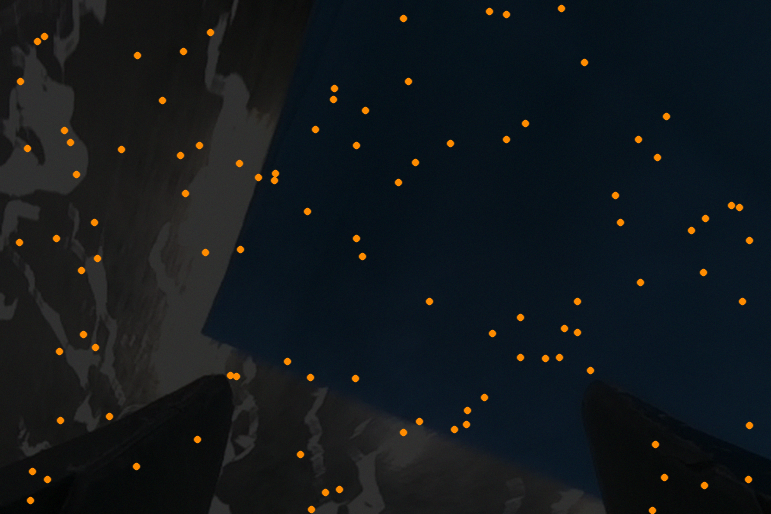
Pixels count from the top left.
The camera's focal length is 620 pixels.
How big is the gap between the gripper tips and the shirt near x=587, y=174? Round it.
around 10 cm
